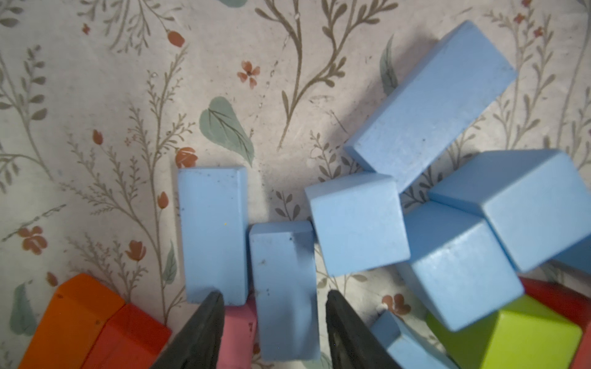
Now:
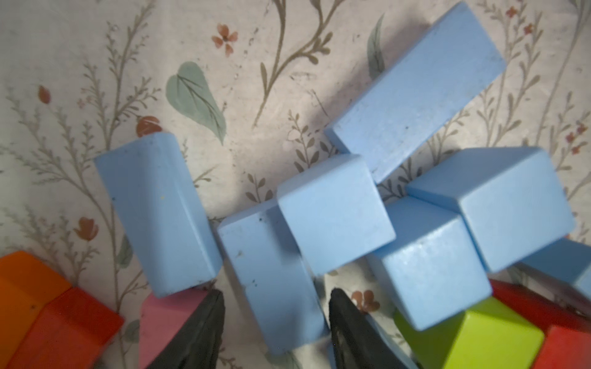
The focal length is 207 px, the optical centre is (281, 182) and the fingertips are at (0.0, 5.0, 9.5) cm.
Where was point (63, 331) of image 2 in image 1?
[122, 343]
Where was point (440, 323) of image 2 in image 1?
[473, 324]
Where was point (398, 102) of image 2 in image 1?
[414, 116]
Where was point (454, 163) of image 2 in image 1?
[474, 168]
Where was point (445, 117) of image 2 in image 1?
[460, 127]
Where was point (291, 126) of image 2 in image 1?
[313, 145]
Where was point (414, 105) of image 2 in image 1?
[429, 119]
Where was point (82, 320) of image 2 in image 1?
[138, 332]
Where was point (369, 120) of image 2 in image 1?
[387, 136]
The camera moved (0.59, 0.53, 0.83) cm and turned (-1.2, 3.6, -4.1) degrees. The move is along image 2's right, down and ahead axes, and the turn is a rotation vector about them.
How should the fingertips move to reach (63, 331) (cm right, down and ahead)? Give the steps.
Same point in image 1: (122, 343)
Lens distortion: small, but non-square pixels can throw off triangulation
Estimated depth ≈ 9.1 cm
Right of the camera ≈ -9.7 cm
Down from the camera ≈ 6.2 cm
From the fingertips = (right, down, depth) − fingertips = (-9.7, 6.2, 9.1) − (0.0, 5.0, 9.5) = (-9.7, 1.2, -0.4) cm
Between the fingers? no
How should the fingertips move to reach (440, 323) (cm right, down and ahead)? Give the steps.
Same point in image 1: (473, 324)
Lens distortion: small
Corrected for the turn = (473, 324) rotated by (1.2, -3.6, 4.1) degrees = (438, 323)
Shift in x = 438 − 440 = -2 px, too small to triangulate
Estimated depth ≈ 8.3 cm
Right of the camera ≈ 6.5 cm
Down from the camera ≈ 5.3 cm
From the fingertips = (right, down, depth) − fingertips = (6.5, 5.3, 8.3) − (0.0, 5.0, 9.5) = (6.5, 0.3, -1.2) cm
Between the fingers? no
